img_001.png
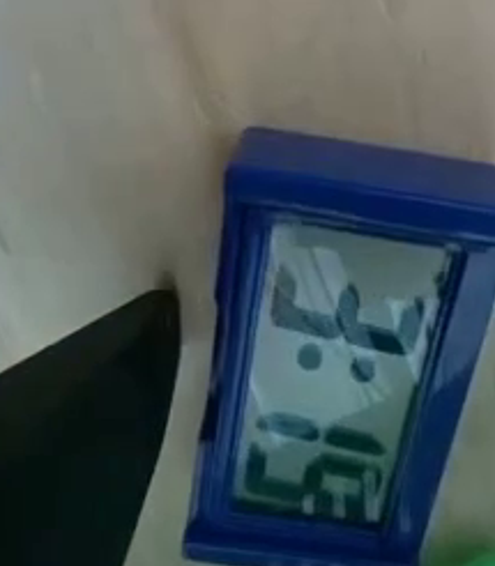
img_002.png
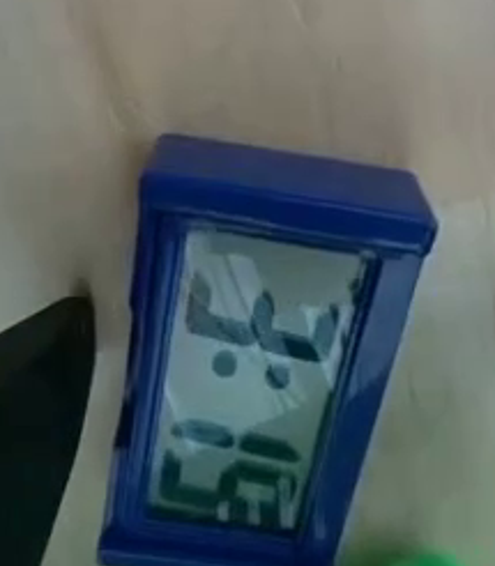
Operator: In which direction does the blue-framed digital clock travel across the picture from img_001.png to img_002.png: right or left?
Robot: left
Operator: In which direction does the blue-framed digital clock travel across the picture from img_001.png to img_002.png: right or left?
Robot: left
